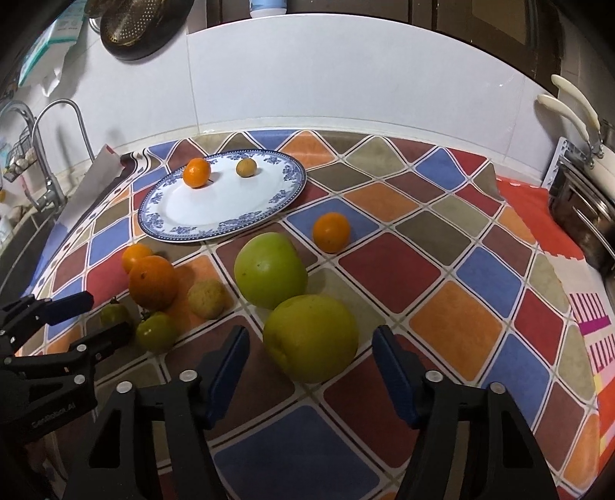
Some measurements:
**If a person has spotted the large yellow-green fruit @ x=310, y=334, is looking leftward in the picture the right advice for finding the tiny orange @ x=197, y=172?
(A) yes
(B) no**
A

**In 'from the camera, the large yellow-green fruit @ x=310, y=334 is on the ___ of the tiny orange @ x=197, y=172', which option is incorrect, left or right?
(A) right
(B) left**
B

**If a function returns true when its first argument is farther from the camera, does `check(the orange fruit @ x=331, y=228, the large yellow-green fruit @ x=310, y=334)` return true?
(A) no
(B) yes**
B

**Assuming x increases rightward, does the patterned cloth @ x=441, y=261 have a smaller x-coordinate than the image's centre pixel?
(A) yes
(B) no**
B

